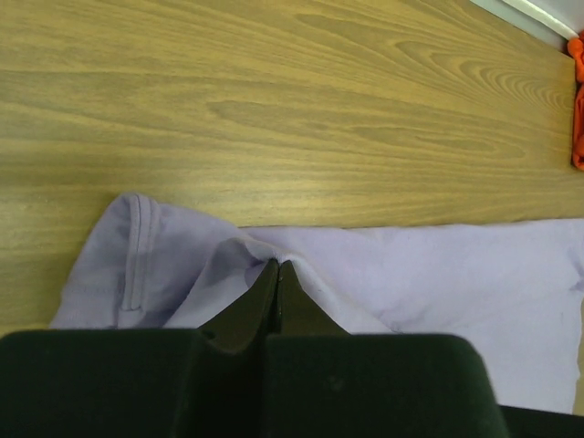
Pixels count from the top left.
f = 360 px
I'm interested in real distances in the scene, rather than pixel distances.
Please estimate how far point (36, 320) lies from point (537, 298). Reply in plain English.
roughly 548 mm

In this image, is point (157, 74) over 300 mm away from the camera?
Nope

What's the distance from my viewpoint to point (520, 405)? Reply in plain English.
Maybe 470 mm.

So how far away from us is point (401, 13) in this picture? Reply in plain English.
About 302 mm from the camera.

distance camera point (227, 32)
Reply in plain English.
217 mm, roughly.

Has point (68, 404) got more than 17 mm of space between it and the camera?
Yep

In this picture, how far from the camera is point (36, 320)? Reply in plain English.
172 mm from the camera.

